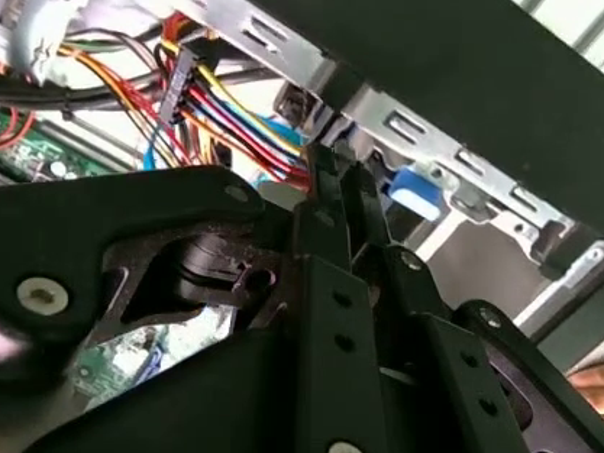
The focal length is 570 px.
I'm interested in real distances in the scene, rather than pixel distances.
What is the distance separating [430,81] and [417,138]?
0.71 inches

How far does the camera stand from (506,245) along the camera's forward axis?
0.258m

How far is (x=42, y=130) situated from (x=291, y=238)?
0.885ft

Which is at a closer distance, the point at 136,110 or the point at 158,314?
the point at 158,314

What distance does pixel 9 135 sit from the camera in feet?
1.019

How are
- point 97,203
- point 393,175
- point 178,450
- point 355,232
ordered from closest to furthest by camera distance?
1. point 178,450
2. point 97,203
3. point 355,232
4. point 393,175

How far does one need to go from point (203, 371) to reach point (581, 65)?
0.130 meters

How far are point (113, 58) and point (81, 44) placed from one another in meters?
0.020

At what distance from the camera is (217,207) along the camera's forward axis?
0.354 feet

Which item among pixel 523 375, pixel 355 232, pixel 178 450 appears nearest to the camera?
pixel 178 450

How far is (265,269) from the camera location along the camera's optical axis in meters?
0.115

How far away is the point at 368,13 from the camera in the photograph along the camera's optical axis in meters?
0.144

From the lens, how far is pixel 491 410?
3.40 inches

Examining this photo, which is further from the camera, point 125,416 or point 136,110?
point 136,110

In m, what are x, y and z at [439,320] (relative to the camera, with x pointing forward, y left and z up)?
(0.102, -0.024, -0.017)

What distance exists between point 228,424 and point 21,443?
2.4cm

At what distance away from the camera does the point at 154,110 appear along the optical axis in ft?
0.825

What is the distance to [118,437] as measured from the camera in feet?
0.206

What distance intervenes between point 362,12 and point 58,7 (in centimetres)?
16.7

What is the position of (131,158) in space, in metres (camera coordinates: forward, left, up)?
(0.341, 0.102, 0.041)

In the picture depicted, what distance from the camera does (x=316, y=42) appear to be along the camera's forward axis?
14.9 centimetres

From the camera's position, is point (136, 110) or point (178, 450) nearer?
point (178, 450)

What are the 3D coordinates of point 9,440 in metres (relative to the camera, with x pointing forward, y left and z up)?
(0.065, 0.033, -0.025)
